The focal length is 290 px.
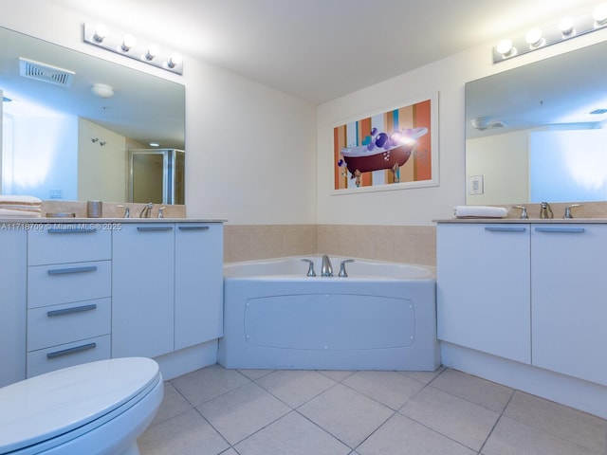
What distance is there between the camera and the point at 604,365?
1.34m

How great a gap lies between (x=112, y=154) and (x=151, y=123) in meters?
0.37

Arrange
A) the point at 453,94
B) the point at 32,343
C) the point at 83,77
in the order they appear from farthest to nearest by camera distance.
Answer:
1. the point at 453,94
2. the point at 83,77
3. the point at 32,343

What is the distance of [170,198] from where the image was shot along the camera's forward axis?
2162 mm

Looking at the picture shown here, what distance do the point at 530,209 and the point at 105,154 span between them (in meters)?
2.78

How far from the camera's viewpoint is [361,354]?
1.83m

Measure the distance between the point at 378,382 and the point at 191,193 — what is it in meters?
1.85

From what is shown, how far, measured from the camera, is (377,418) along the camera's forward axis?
138cm

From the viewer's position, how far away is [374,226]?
2.72 metres

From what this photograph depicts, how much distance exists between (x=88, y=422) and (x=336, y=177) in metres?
2.68

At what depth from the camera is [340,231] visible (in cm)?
300

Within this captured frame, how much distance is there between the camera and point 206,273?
182 cm

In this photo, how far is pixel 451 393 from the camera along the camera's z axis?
5.21 feet

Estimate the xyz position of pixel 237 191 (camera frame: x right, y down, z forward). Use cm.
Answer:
(-58, -32, 257)

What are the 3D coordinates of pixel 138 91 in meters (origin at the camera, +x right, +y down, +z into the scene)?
(-1.15, -0.95, 2.05)

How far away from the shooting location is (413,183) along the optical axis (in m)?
2.46

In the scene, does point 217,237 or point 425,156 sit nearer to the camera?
point 217,237

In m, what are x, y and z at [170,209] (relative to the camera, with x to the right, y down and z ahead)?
(-0.98, -0.14, 2.15)

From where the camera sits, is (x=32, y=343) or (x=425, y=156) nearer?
(x=32, y=343)

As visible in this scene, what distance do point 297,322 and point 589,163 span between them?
200 centimetres

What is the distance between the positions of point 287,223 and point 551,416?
227 cm

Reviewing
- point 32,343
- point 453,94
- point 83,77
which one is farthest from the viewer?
point 453,94

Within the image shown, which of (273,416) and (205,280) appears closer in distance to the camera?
(273,416)
